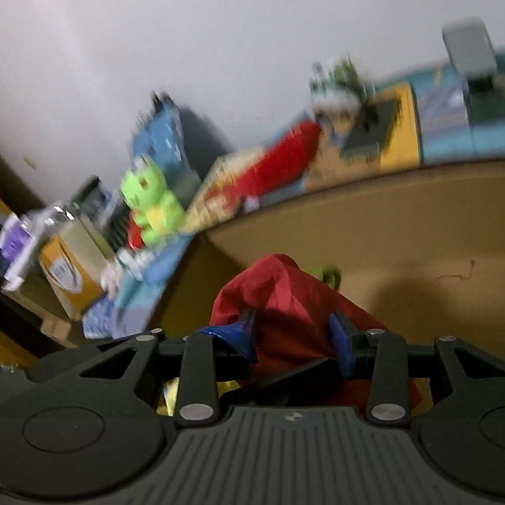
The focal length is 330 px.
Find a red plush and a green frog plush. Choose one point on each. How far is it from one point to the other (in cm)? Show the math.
Red plush: pixel (281, 161), depth: about 52.2 cm
Green frog plush: pixel (150, 206), depth: about 64.2 cm
Offset in the image plane: about 28.9 cm
Depth offset = 64.2 - 52.2 = 12.0 cm
Distance = sqrt(offset in the image plane^2 + depth offset^2) = sqrt(28.9^2 + 12.0^2) = 31.3 cm
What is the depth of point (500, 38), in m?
0.397
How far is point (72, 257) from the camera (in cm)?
65.2
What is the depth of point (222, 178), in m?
0.666
